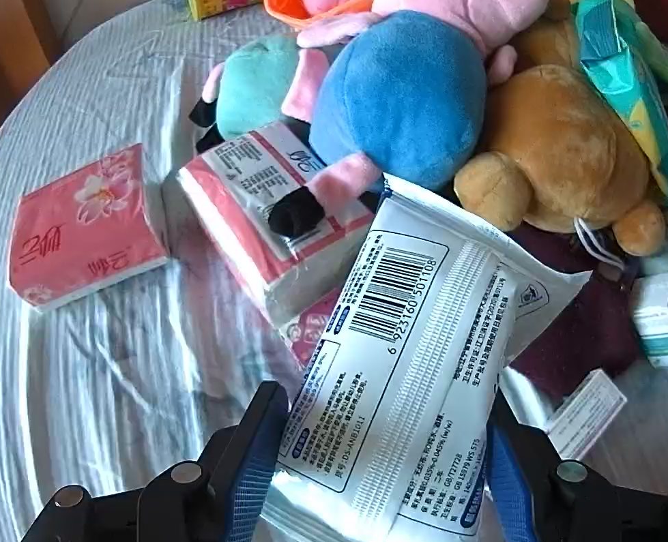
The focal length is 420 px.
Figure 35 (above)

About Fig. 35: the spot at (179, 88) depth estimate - 37.9 centimetres.
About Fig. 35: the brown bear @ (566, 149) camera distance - 18.9 centimetres.
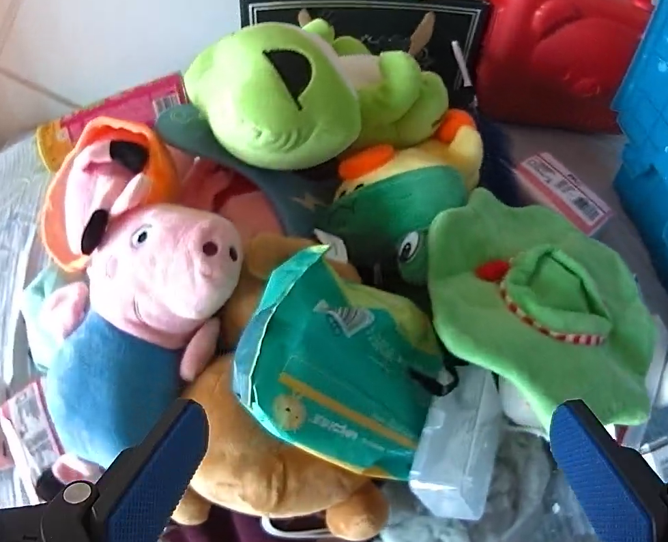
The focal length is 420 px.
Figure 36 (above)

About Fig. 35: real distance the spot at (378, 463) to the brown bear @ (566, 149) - 18.1 centimetres.
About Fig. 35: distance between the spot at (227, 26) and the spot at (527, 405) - 50.7 centimetres.
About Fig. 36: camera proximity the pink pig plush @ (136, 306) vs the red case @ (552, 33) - The pink pig plush.
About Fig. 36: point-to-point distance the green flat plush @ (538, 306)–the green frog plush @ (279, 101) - 20.8 centimetres.
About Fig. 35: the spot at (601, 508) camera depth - 5.7 centimetres.
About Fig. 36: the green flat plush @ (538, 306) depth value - 25.1 centimetres.
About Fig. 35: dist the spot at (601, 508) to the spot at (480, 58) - 23.2 centimetres.
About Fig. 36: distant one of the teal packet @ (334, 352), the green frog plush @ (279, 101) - The green frog plush.
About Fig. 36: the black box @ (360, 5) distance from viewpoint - 38.8 centimetres.
